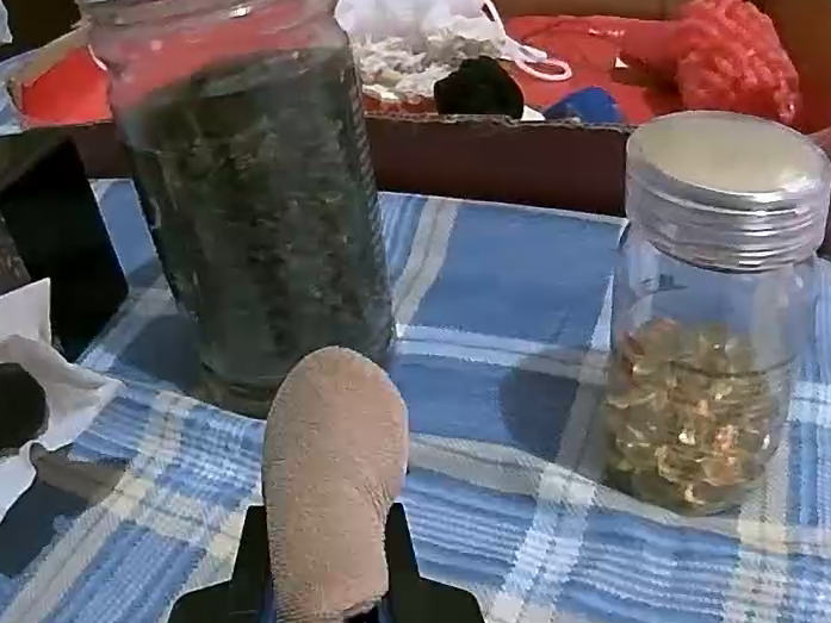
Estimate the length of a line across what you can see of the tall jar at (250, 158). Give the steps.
True span ≈ 5.4 cm
Edges: (138, 193), (366, 122)
Span in pixels = sqrt((366 - 138)^2 + (193 - 122)^2) = 239 px
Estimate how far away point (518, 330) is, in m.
0.205
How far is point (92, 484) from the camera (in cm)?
18.8
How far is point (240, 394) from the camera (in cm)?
19.2
